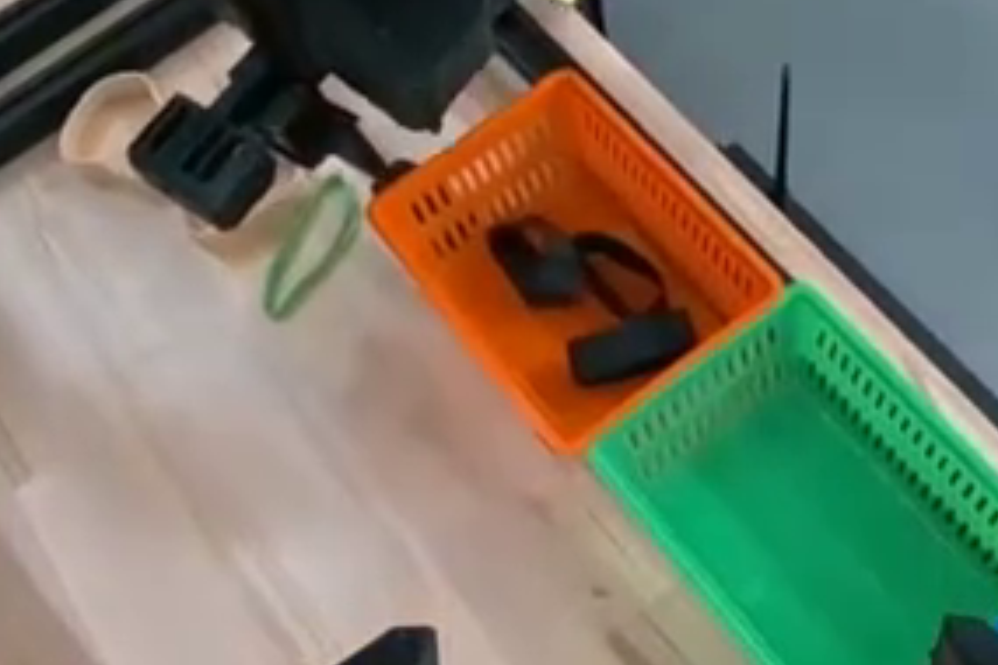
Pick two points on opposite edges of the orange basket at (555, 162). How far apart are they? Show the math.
True size ≈ 12.2 cm
Edge pixels: (464, 337), (674, 169)
Apparent size = √((674 - 464)² + (337 - 169)²) = 269 px
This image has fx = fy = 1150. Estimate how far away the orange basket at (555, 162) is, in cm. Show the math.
Depth = focal length × true size / apparent size = 1150 × 12.2 / 269 = 52.2 cm
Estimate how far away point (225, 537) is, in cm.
50.9
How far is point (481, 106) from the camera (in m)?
0.573
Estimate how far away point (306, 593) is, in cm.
49.5
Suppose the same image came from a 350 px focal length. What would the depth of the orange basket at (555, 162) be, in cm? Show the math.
Depth = focal length × true size / apparent size = 350 × 12.2 / 269 = 15.9 cm
